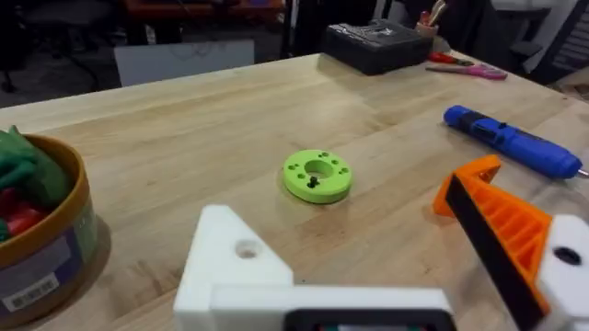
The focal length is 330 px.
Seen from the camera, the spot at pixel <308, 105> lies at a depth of 0.599 meters.
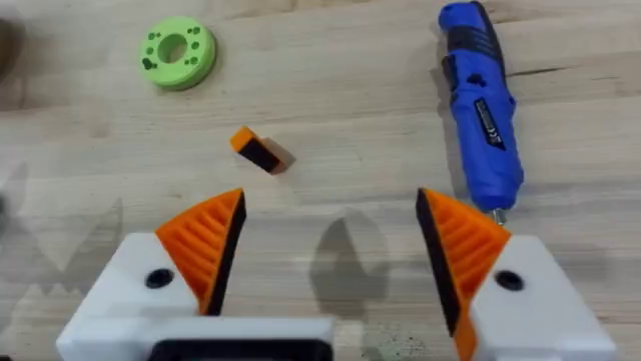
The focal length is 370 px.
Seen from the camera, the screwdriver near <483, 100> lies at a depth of 0.321 meters.
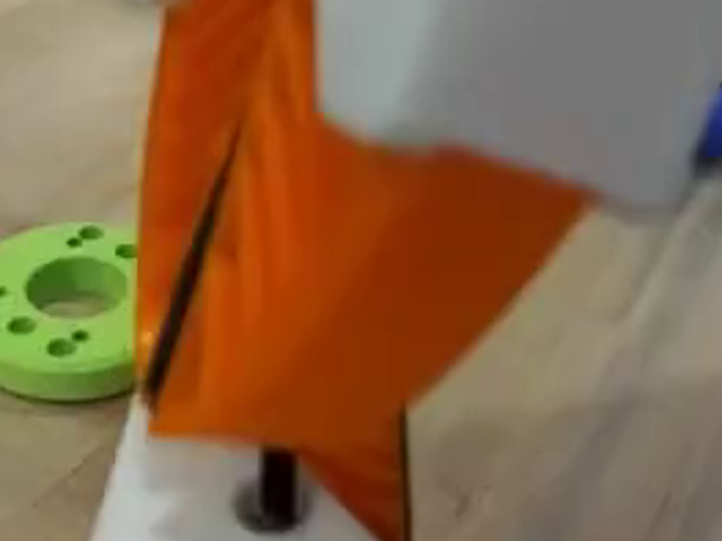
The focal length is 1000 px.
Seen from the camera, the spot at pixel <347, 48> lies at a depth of 0.098 meters.
